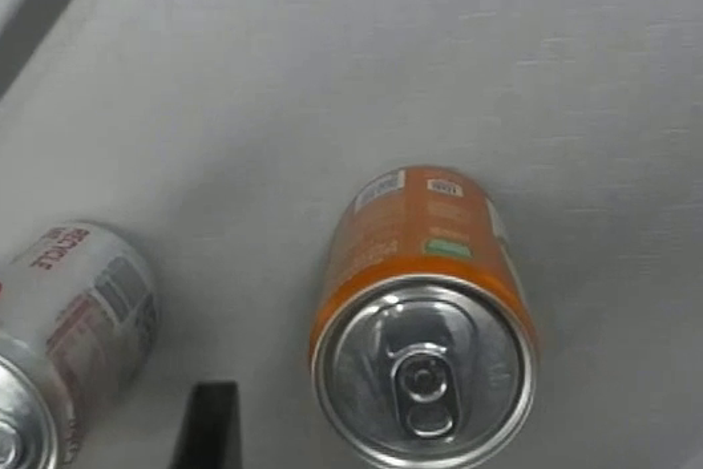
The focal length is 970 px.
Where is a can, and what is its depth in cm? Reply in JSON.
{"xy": [424, 348], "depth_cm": 23.2}
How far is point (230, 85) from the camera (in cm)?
31.6
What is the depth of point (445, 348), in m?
0.23
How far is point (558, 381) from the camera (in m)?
0.34
